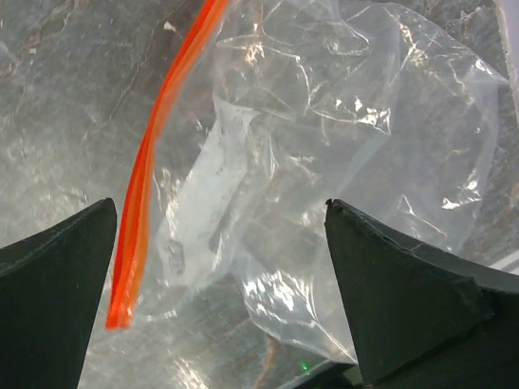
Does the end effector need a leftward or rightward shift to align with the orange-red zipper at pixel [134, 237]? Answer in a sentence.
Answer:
With respect to the fingers, the orange-red zipper at pixel [134, 237] is located on the left.
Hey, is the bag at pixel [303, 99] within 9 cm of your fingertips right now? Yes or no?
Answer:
No
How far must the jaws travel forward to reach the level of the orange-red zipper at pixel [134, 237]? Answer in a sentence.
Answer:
The approach-axis offset between the TCP and the orange-red zipper at pixel [134, 237] is 0.5 in.
